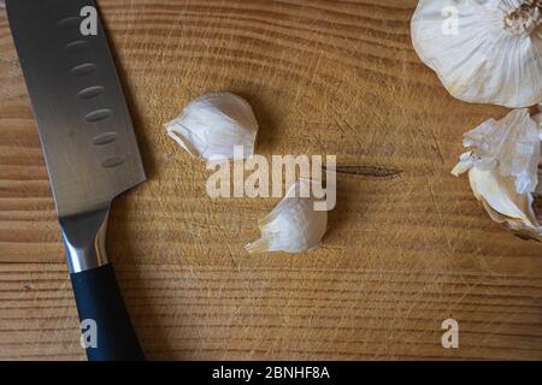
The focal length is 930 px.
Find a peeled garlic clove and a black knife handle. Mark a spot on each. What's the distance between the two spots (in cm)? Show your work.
Peeled garlic clove: pixel (216, 126), depth ≈ 31.4 cm
Black knife handle: pixel (105, 315), depth ≈ 31.5 cm
Gap in the image plane ≈ 7.4 cm
Depth gap = 31.5 - 31.4 = 0.1 cm
Straight-line distance = √(gap in the image plane² + depth gap²) = √(7.4² + 0.1²) = 7.4 cm
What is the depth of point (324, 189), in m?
0.325
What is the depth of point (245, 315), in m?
0.329
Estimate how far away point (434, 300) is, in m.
0.329
